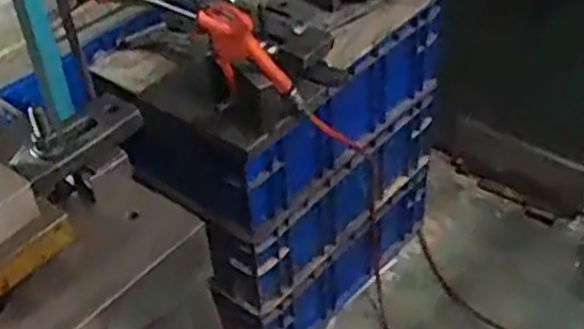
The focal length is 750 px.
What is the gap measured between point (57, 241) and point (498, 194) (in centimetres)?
113.1

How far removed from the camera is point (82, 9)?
6.659 feet

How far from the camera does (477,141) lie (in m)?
1.522

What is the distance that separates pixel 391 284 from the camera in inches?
56.77

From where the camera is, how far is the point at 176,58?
1070 mm

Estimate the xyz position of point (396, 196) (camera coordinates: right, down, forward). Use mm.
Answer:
(184, 56, 1344)

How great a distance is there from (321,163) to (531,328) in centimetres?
48.4

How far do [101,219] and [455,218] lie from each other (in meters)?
1.001

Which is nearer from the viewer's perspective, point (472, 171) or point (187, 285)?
point (187, 285)

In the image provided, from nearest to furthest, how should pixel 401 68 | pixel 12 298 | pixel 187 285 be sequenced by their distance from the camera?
pixel 12 298 < pixel 187 285 < pixel 401 68

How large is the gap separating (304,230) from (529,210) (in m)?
0.564

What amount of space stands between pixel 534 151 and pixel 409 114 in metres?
0.342

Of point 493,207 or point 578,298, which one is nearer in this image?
point 578,298

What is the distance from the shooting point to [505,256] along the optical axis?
1395 mm

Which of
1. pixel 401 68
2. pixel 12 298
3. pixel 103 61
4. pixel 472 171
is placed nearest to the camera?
pixel 12 298

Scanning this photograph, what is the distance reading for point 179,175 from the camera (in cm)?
104.7

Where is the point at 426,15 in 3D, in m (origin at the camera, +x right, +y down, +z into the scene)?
(0.205, -0.227, 1.169)

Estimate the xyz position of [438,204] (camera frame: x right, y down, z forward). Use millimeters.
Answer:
(291, 80, 1522)

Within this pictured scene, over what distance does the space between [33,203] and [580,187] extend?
49.17 inches

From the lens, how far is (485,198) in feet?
4.947

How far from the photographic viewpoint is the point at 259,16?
0.988 metres

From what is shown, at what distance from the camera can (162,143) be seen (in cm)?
102.4

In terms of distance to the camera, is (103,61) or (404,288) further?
(404,288)
